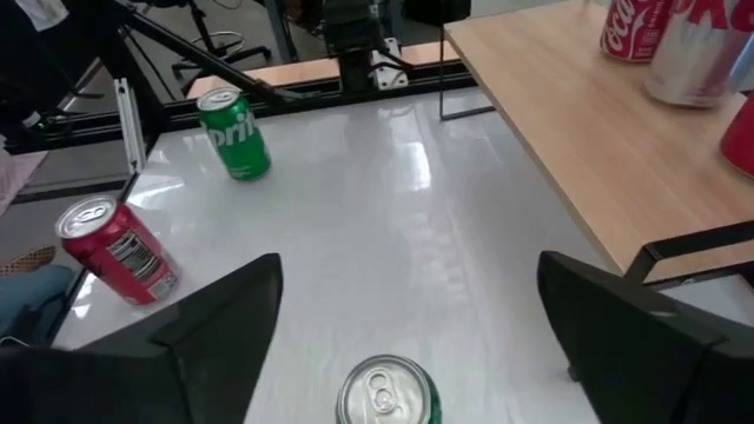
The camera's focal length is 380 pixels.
Sweeping upward from the bottom border of the picture, would the silver can at 710,25 be reached before the red can at 108,240? -> no
Would it be wrong to deny that the red can at 108,240 is to the right of the green can at 226,118, from the camera's perspective? -> no
Someone directly behind the camera, looking where it looks, wants to face the green can at 226,118. Should they turn right or left? -> left
From the camera's view, does putting your hand on the left side of the red-sided can at 624,40 and pushing move the red-sided can at 624,40 toward the red can at 108,240? -> no
To make 'the green can at 226,118 is ___ the camera than the silver can at 710,25' false, which would you put in the blank, farther from or closer to? -> closer to
